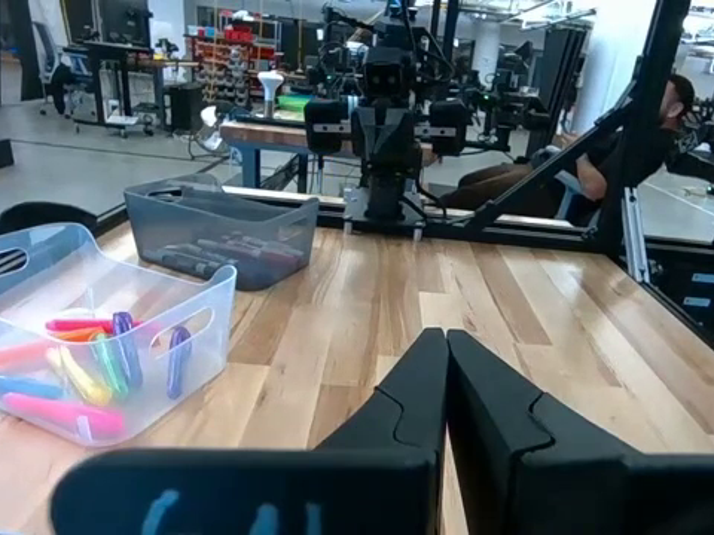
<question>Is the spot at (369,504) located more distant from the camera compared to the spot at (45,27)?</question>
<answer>nope</answer>
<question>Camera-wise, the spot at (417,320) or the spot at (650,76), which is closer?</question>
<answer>the spot at (417,320)</answer>
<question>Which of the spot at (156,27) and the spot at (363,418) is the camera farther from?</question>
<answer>the spot at (156,27)</answer>
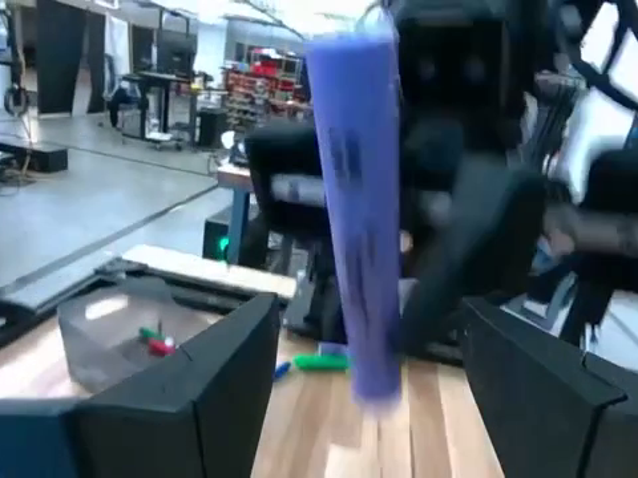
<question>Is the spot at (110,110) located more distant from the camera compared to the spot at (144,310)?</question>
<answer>yep</answer>
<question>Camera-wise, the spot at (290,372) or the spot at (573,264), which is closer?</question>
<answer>the spot at (573,264)</answer>
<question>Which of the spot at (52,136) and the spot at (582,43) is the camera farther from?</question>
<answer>the spot at (52,136)</answer>
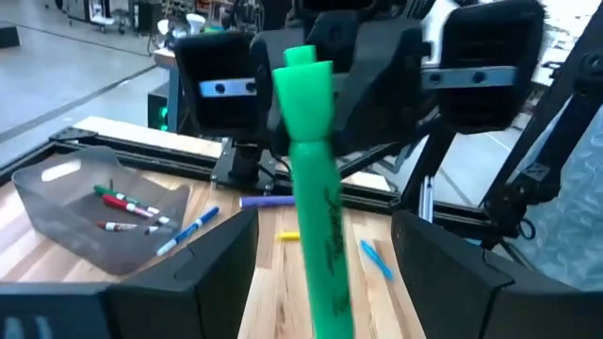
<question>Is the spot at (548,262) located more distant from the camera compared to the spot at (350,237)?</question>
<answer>yep</answer>
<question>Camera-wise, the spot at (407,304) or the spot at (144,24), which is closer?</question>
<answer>the spot at (407,304)</answer>
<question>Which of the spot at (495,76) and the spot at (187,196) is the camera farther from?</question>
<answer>the spot at (187,196)</answer>
